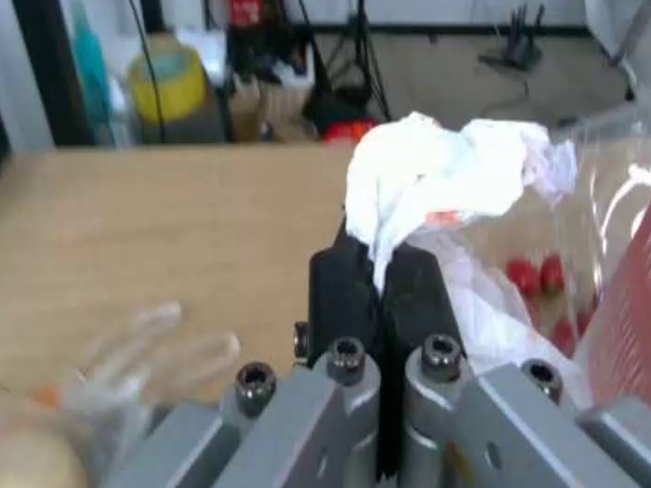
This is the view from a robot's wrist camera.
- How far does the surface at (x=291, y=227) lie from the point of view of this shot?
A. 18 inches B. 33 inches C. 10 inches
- A. 18 inches
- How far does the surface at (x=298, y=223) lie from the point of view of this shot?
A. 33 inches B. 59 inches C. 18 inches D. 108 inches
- C. 18 inches
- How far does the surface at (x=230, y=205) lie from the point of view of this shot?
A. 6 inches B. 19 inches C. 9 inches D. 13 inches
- B. 19 inches
